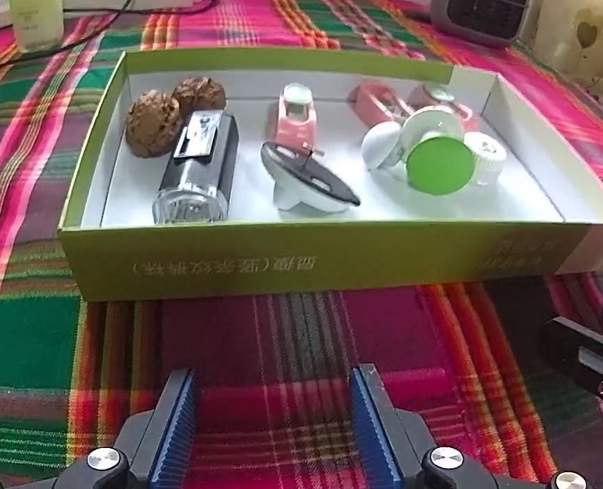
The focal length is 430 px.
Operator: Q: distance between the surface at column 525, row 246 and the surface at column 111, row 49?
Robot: 31.9 cm.
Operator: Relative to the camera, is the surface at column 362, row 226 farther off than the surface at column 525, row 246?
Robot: No.
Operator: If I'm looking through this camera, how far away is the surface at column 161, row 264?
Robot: 13.0 cm.
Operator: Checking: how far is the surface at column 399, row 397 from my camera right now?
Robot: 13.3 cm.
